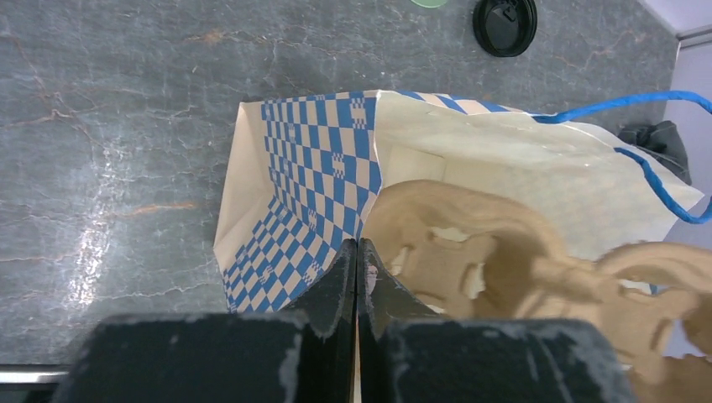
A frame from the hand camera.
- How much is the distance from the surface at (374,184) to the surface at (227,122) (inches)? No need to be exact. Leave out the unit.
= 11
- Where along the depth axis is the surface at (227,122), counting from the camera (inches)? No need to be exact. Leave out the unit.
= 15
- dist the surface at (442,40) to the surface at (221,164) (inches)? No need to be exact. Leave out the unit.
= 13
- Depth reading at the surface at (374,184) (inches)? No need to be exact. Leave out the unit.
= 6
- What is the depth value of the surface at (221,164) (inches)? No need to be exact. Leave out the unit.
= 15
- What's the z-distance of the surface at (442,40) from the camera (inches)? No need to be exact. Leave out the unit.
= 19
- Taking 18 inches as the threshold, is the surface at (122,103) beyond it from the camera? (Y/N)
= N
